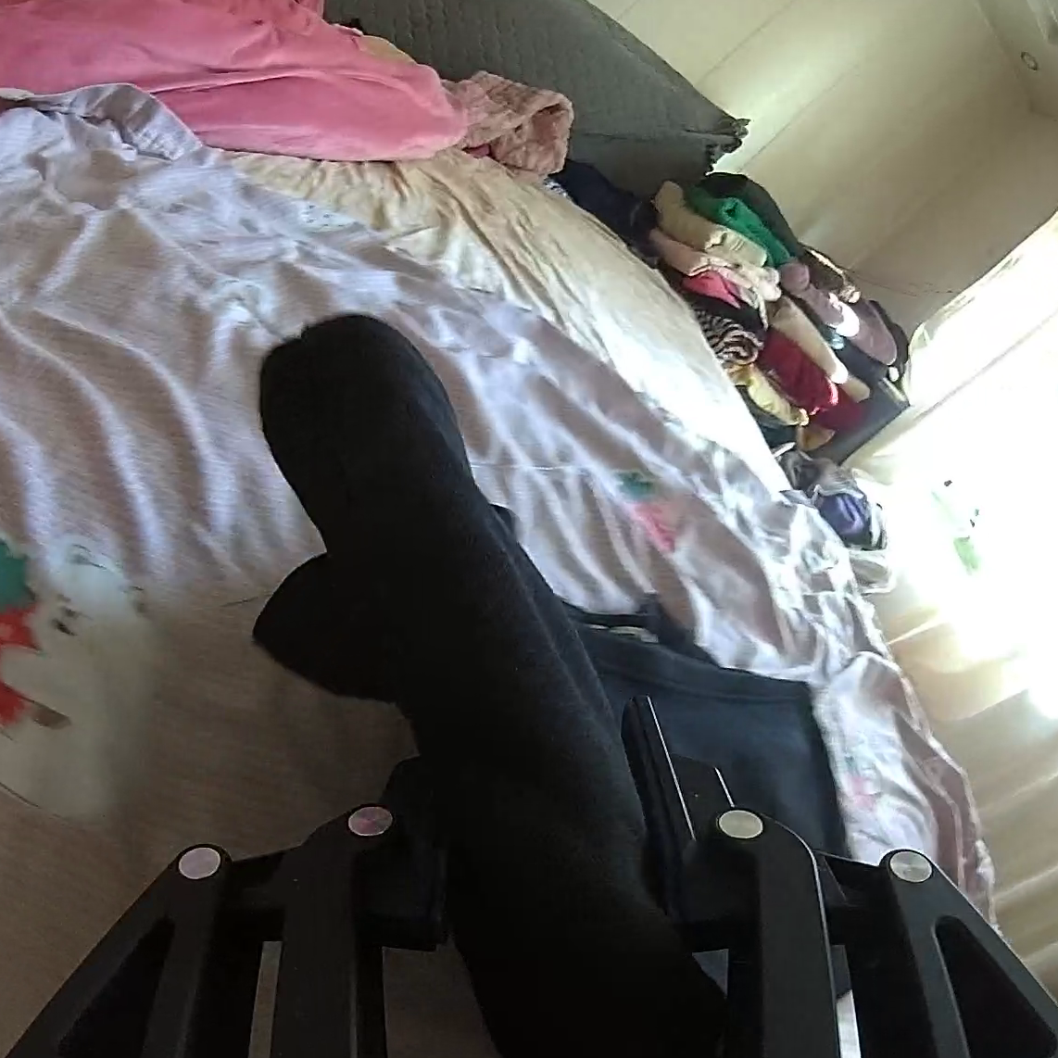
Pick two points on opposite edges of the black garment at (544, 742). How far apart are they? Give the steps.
True size ~ 3.1 cm
Endpoints: (436, 785), (607, 719)
Size in the image = sqrt((607 - 436)**2 + (785 - 719)**2) = 183 px
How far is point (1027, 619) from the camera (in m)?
1.27
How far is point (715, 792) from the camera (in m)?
0.09
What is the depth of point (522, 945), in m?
0.07
